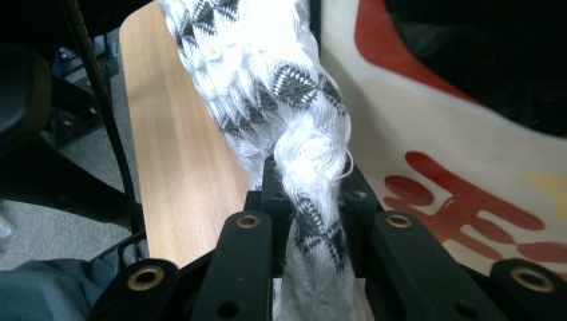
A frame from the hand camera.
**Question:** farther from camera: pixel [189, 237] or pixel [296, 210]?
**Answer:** Pixel [189, 237]

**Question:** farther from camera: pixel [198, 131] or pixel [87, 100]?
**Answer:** Pixel [87, 100]

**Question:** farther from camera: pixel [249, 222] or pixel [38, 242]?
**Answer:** Pixel [38, 242]

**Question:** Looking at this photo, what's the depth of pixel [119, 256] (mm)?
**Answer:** 340 mm

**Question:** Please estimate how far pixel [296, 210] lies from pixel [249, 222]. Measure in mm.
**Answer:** 13 mm

